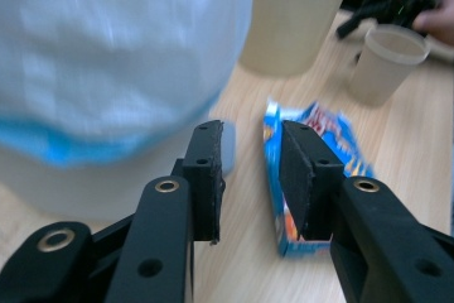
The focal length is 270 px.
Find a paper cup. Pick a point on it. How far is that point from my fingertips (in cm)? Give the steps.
Where the fingertips would meet: at (257, 156), depth: about 11.2 cm
Paper cup: at (391, 57), depth: about 31.6 cm
Forward = object depth - fingertip depth = 31.6 - 11.2 = 20.4 cm
Right of the fingertips: about 17.4 cm
Down from the fingertips: about -11.1 cm
Total distance = sqrt(forward^2 + right^2 + down^2) = sqrt(20.4^2 + 17.4^2 + (-11.1)^2) = 29.0 cm
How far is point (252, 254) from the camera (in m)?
0.244
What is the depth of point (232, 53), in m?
0.157
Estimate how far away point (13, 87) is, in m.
0.102
